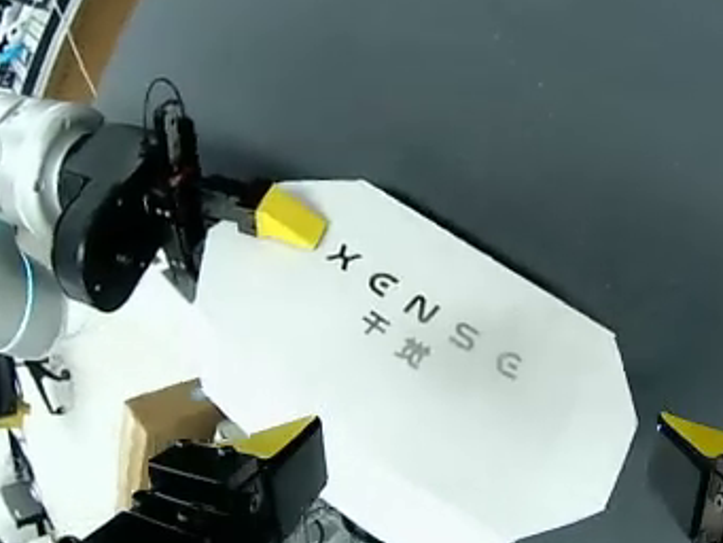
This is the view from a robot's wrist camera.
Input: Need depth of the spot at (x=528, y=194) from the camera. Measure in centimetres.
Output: Maybe 28.1 cm.
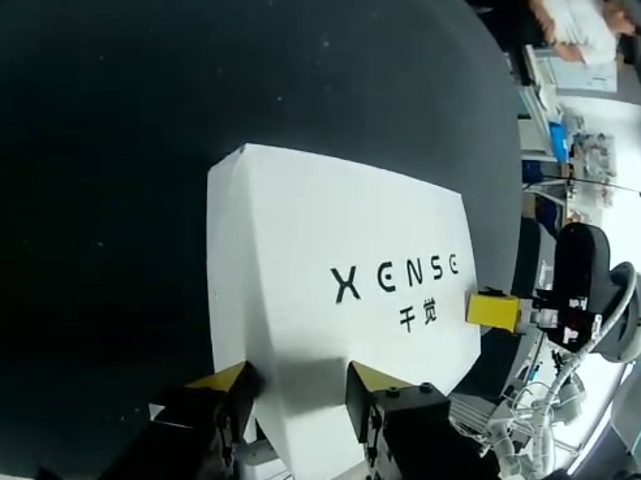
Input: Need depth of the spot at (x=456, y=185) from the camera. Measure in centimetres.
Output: Maybe 28.7 cm.
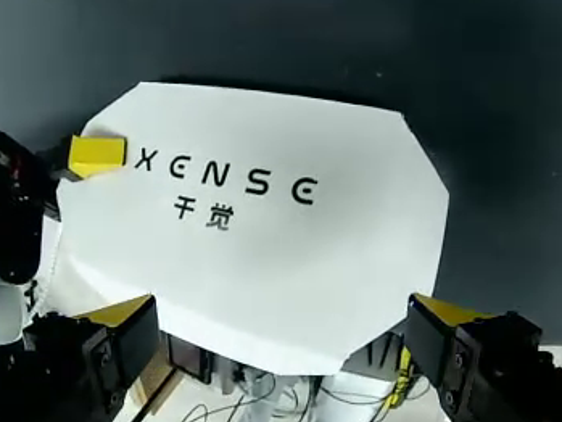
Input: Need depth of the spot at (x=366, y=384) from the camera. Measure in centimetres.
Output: Maybe 93.9 cm.
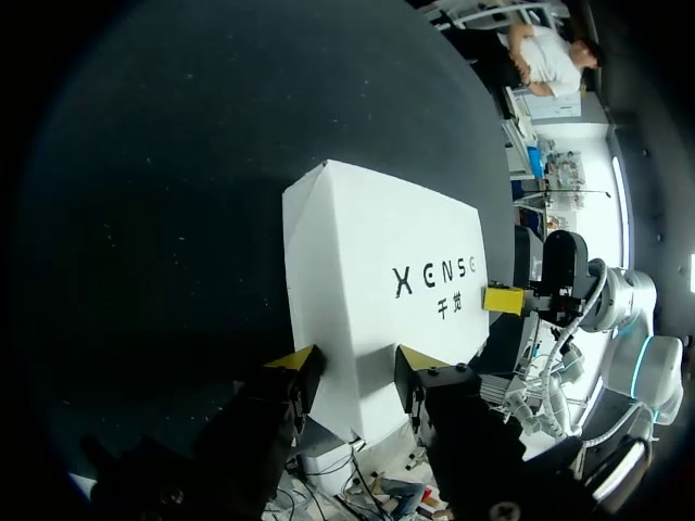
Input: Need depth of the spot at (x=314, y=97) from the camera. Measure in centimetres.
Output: Maybe 12.8 cm.
